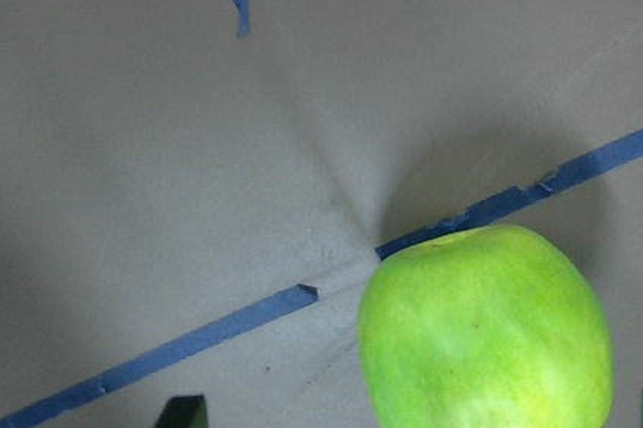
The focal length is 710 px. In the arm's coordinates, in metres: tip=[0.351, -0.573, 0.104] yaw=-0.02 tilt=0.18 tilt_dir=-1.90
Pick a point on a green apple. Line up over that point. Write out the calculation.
Green apple: at (484, 349)
Spot straight below the gripper: (416, 280)
Error right in the picture ≈ 0.019 m
Error up in the picture ≈ -0.015 m
Picture right, in the arm's axes = (cos(yaw), sin(yaw)) = (cos(-0.02), sin(-0.02)) = (1.000, -0.020)
Picture up, in the arm's axes = (-sin(yaw), cos(yaw)) = (0.020, 1.000)
Move = error right × picture right + error up × picture up = 0.019 × (1.000, -0.020) + (-0.015) × (0.020, 1.000) = (0.019, -0.015) m
Target = tip + move = (0.351, -0.573) + (0.019, -0.015) = (0.370, -0.588) m
Distance to move = √(0.019² + (-0.015)²) = 0.024 m
Lined up to begin with (within 0.02 m)? 0.024 ≥ 0.02, so no
